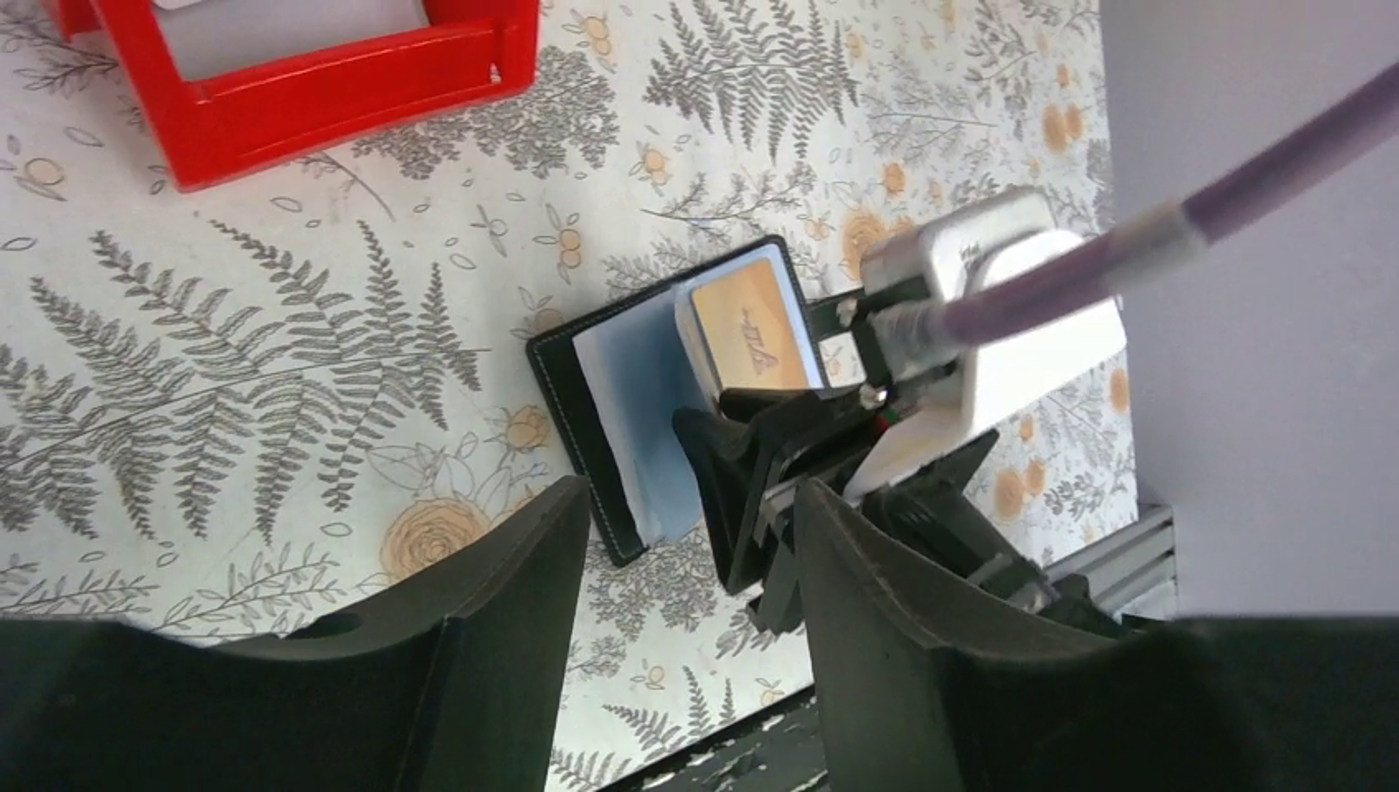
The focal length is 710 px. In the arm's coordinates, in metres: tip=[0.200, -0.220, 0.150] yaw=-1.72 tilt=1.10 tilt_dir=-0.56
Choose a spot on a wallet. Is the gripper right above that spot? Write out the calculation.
Wallet: at (654, 386)
Spot straight below the gripper: (455, 477)
Offset right in the picture ≈ 0.080 m
Offset up in the picture ≈ 0.038 m
Picture right, in the arm's axes = (cos(yaw), sin(yaw)) = (cos(-1.72), sin(-1.72)) = (-0.149, -0.989)
Picture up, in the arm's axes = (-sin(yaw), cos(yaw)) = (0.989, -0.149)
Move = offset right * picture right + offset up * picture up = 0.080 * (-0.149, -0.989) + 0.038 * (0.989, -0.149) = (0.026, -0.085) m
New position = tip + move = (0.200, -0.220) + (0.026, -0.085) = (0.226, -0.305) m
Distance to move = sqrt(0.026^2 + (-0.085)^2) = 0.089 m
Lined up (within 0.02 m)? 0.089 >= 0.02, so no
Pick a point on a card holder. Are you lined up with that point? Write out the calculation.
Card holder: at (569, 403)
Spot straight below the gripper: (455, 477)
Offset right in the picture ≈ 0.042 m
Offset up in the picture ≈ 0.029 m
Picture right, in the arm's axes = (cos(yaw), sin(yaw)) = (cos(-1.72), sin(-1.72)) = (-0.149, -0.989)
Picture up, in the arm's axes = (-sin(yaw), cos(yaw)) = (0.989, -0.149)
Move = offset right * picture right + offset up * picture up = 0.042 * (-0.149, -0.989) + 0.029 * (0.989, -0.149) = (0.022, -0.046) m
New position = tip + move = (0.200, -0.220) + (0.022, -0.046) = (0.222, -0.266) m
Distance to move = sqrt(0.022^2 + (-0.046)^2) = 0.051 m
Lined up (within 0.02 m)? 0.051 >= 0.02, so no
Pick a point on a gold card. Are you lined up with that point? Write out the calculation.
Gold card: at (741, 309)
Spot straight below the gripper: (455, 477)
Offset right in the picture ≈ 0.130 m
Offset up in the picture ≈ 0.078 m
Picture right, in the arm's axes = (cos(yaw), sin(yaw)) = (cos(-1.72), sin(-1.72)) = (-0.149, -0.989)
Picture up, in the arm's axes = (-sin(yaw), cos(yaw)) = (0.989, -0.149)
Move = offset right * picture right + offset up * picture up = 0.130 * (-0.149, -0.989) + 0.078 * (0.989, -0.149) = (0.058, -0.140) m
New position = tip + move = (0.200, -0.220) + (0.058, -0.140) = (0.258, -0.360) m
Distance to move = sqrt(0.058^2 + (-0.140)^2) = 0.152 m
Lined up (within 0.02 m)? 0.152 >= 0.02, so no
